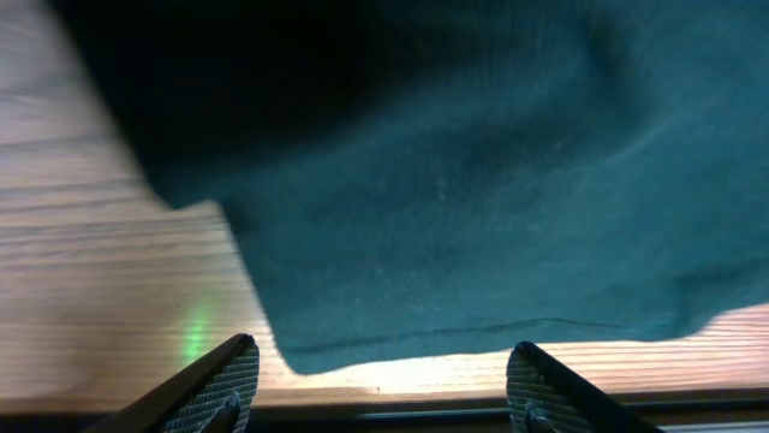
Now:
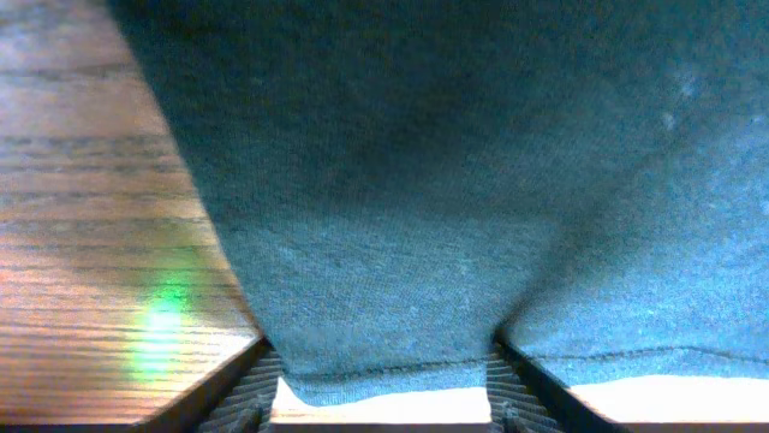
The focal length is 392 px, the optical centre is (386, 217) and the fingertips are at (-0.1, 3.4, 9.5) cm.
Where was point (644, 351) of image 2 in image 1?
[521, 323]
